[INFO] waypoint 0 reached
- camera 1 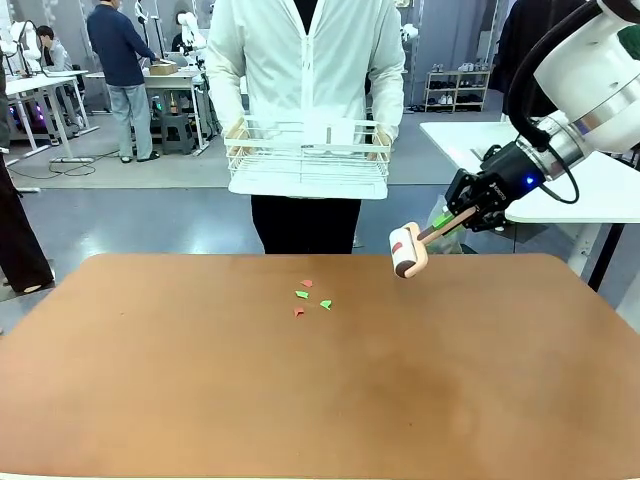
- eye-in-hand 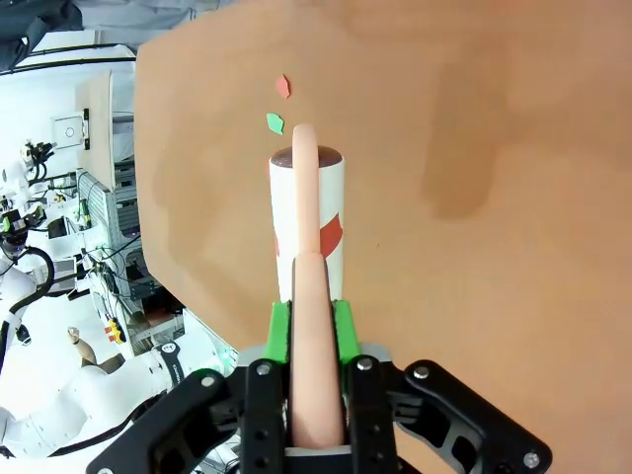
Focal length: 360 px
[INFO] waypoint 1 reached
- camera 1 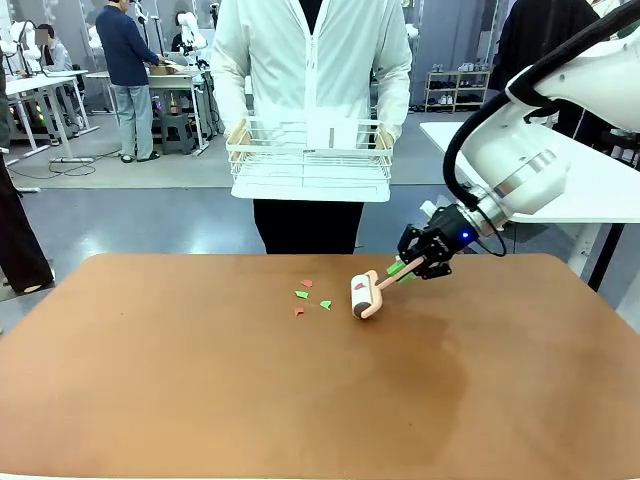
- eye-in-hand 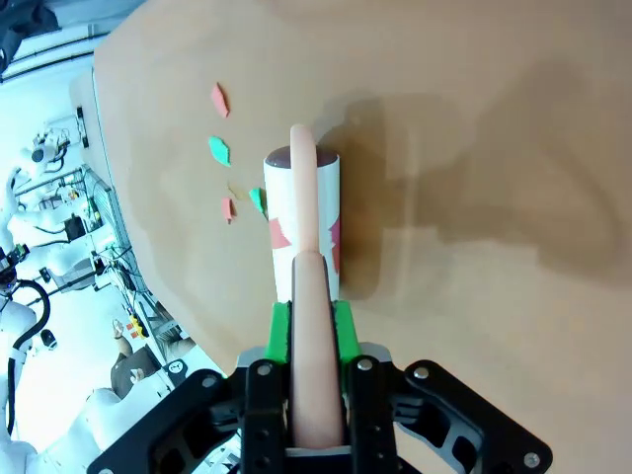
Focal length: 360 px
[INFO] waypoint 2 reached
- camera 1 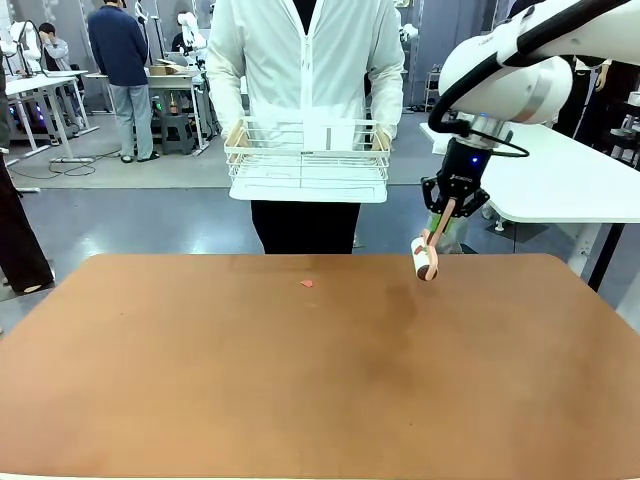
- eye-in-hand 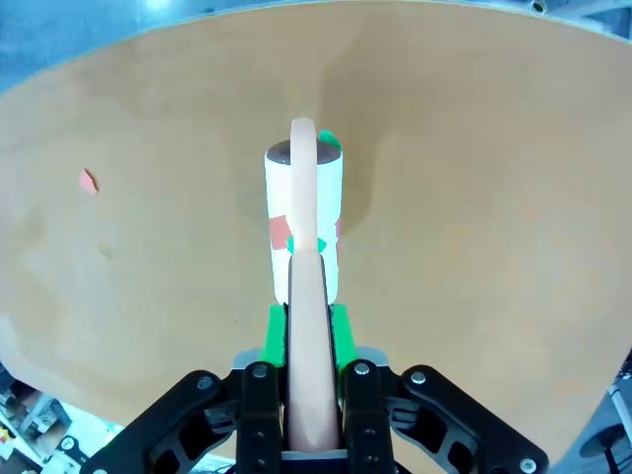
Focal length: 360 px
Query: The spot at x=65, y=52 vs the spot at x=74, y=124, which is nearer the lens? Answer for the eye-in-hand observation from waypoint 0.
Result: The spot at x=74, y=124
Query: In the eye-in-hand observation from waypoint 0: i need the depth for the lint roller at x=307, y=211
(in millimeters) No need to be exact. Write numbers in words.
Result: One hundred sixty-three millimetres
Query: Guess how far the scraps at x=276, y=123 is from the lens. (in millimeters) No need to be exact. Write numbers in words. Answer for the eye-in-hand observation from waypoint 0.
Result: Four hundred thirty-six millimetres
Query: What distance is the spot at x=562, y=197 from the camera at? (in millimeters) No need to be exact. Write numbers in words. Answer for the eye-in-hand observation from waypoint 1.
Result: One hundred thirty millimetres
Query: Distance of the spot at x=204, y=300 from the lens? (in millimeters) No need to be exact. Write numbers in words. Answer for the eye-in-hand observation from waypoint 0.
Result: Six hundred ninety-one millimetres
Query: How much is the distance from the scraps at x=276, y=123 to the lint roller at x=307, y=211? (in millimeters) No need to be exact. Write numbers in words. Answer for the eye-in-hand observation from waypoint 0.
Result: Three hundred nine millimetres
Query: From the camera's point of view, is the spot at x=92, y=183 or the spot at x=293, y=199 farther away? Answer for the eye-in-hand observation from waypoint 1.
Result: The spot at x=92, y=183
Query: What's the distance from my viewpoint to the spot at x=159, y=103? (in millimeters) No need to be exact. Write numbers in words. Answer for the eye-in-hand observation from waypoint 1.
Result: Three hundred ninety-six millimetres
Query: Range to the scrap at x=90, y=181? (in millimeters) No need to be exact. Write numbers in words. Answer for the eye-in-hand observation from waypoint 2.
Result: Three hundred thirty-two millimetres
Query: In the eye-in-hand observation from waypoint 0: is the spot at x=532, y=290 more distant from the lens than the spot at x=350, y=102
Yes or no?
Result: No
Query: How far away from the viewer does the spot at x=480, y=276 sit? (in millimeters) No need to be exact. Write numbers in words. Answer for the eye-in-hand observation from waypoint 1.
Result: One hundred seventy-six millimetres
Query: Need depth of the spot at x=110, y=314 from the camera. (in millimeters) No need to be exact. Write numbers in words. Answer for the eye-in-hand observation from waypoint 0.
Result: One thousand nine hundred ninety-four millimetres
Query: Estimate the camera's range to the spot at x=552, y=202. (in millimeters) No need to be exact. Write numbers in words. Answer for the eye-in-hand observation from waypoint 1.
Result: One hundred thirty-four millimetres
